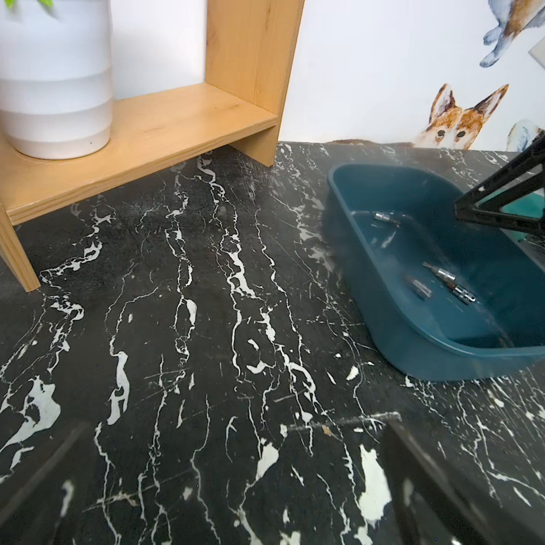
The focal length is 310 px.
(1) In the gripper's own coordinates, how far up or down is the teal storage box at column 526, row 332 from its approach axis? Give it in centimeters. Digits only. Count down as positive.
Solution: 8.6
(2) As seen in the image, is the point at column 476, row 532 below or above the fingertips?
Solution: below
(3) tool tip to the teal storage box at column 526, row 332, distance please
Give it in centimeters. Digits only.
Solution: 31.5
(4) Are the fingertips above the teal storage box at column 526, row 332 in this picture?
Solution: no
